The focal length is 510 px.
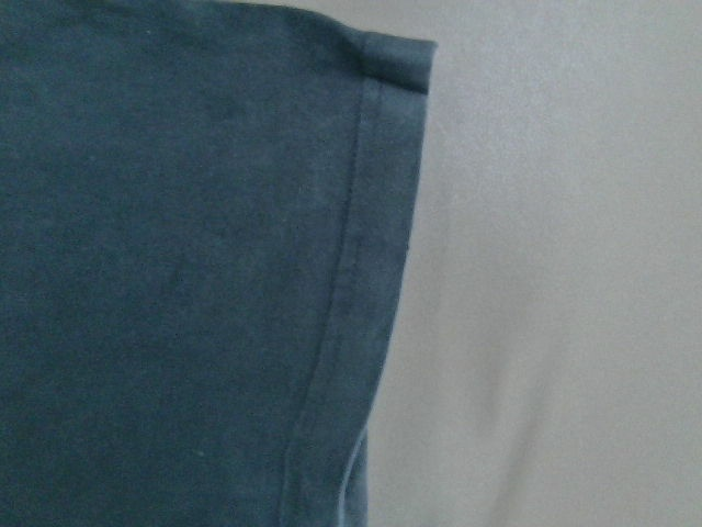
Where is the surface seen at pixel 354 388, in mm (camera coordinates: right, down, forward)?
(1, 41, 167)

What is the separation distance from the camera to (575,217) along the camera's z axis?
7.49 inches

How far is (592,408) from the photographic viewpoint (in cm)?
19.0

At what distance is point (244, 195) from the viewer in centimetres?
16.5

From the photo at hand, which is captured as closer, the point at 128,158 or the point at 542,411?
the point at 128,158

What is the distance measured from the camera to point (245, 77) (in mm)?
170

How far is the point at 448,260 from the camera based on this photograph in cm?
18.3

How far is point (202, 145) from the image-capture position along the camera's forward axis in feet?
0.54

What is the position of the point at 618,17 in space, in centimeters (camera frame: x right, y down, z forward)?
(10.2, -9.4, 19.4)

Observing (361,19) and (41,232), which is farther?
(361,19)

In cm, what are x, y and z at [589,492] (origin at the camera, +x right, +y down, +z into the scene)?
(8.9, 8.6, 18.9)

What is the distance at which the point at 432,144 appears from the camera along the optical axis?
18.3 centimetres

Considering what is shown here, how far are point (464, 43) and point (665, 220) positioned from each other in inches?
4.04

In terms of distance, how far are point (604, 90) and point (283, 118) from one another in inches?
4.82

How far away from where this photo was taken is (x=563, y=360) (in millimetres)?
189

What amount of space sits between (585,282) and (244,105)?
0.14 m

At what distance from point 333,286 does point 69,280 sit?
0.271 ft

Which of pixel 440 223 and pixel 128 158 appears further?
pixel 440 223

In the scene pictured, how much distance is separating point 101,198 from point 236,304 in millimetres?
54

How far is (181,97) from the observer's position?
0.547ft

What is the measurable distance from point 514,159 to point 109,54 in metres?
0.14
